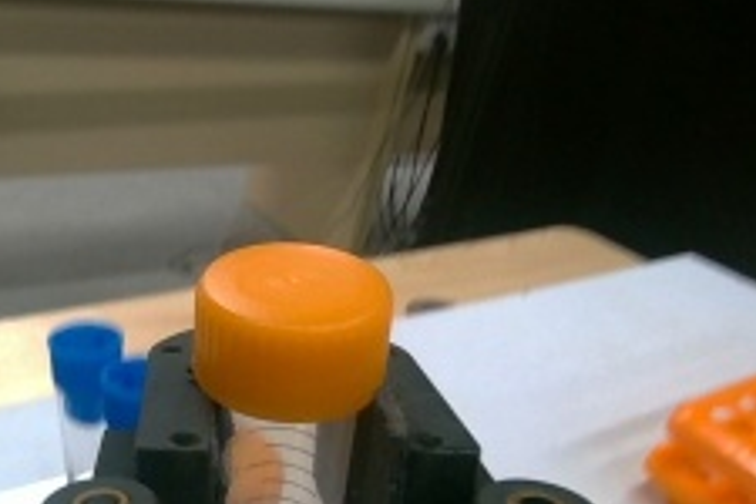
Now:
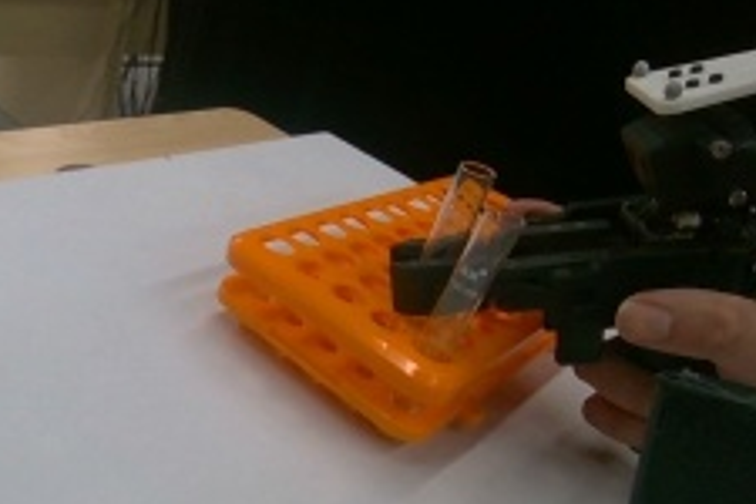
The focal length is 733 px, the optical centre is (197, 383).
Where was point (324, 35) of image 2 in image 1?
[622, 135]
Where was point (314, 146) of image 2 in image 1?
[681, 276]
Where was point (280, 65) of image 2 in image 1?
[567, 166]
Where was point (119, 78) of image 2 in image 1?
[381, 182]
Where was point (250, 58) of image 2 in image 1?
[533, 161]
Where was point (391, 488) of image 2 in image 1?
out of view
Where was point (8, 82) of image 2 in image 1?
[268, 186]
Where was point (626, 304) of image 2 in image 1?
out of view
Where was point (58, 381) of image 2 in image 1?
out of view
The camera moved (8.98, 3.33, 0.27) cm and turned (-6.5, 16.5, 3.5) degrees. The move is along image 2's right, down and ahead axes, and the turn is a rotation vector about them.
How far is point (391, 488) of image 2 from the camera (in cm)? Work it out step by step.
Match in image 1: out of view, so can't triangulate
Depth by eye ≈ 30.9 cm
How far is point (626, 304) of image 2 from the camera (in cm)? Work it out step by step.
Match in image 1: out of view, so can't triangulate
Depth by eye ≈ 27.1 cm
